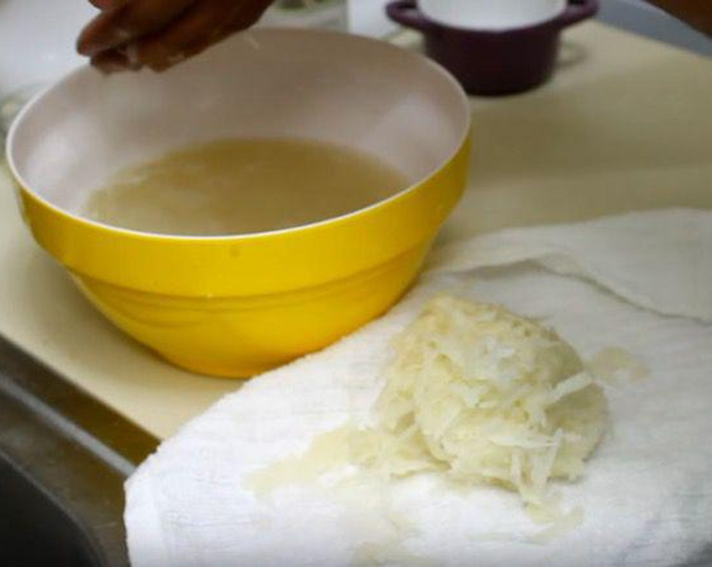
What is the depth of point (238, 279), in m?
0.605
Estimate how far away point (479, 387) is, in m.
0.508
